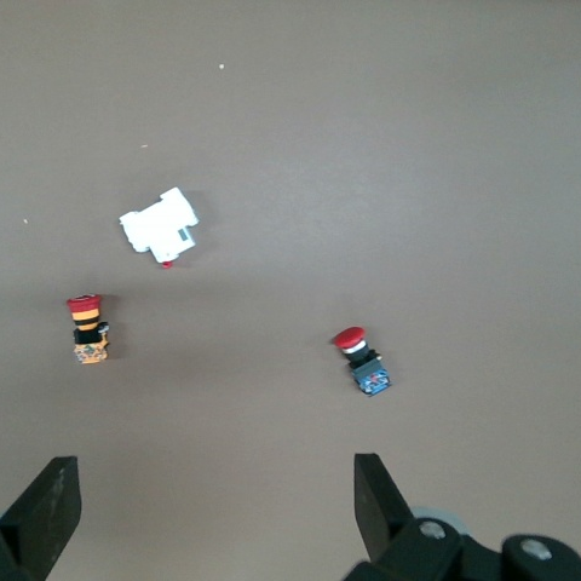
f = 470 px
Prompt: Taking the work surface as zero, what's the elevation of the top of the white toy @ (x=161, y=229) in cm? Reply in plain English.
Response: Its top is 3.3cm up.

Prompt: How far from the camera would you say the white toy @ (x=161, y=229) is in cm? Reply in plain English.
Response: I'd estimate 52.5cm.

